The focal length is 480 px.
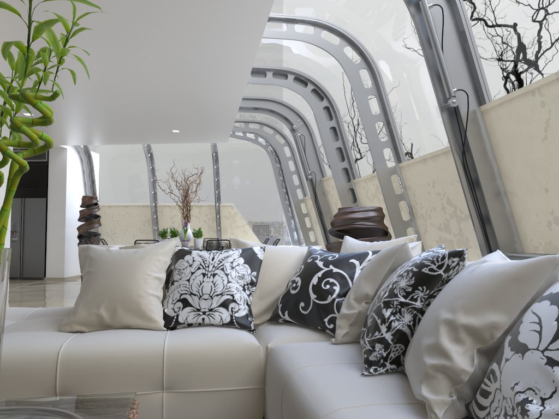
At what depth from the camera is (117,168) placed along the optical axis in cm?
1163

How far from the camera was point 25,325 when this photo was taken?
2640mm

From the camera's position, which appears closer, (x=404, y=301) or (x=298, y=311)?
(x=404, y=301)

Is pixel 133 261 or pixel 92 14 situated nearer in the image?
pixel 133 261

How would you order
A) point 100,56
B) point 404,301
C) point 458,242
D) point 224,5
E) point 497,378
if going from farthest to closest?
1. point 100,56
2. point 458,242
3. point 224,5
4. point 404,301
5. point 497,378

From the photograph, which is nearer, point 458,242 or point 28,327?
point 28,327

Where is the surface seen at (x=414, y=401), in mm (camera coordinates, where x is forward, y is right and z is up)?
(1456, 405, -577)

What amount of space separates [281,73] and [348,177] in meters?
1.71

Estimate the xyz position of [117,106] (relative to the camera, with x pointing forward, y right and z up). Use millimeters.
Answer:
(7215, -2412, 1542)

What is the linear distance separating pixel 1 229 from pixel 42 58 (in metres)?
0.47

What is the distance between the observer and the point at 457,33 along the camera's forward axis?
3.61 metres

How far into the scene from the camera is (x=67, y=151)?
10.7m

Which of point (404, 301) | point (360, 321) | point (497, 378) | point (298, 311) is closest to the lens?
point (497, 378)

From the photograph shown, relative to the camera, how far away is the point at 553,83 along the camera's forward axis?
2.85 meters

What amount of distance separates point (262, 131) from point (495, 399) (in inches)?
348

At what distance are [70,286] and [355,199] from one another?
19.4 feet

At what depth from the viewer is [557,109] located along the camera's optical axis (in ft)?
9.45

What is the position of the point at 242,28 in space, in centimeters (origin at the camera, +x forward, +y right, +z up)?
(451, -35, 169)

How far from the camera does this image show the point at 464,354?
130 cm

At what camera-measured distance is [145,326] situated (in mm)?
2506

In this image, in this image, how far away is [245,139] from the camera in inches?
412

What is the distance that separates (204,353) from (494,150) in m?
2.58

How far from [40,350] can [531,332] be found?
2.00 meters
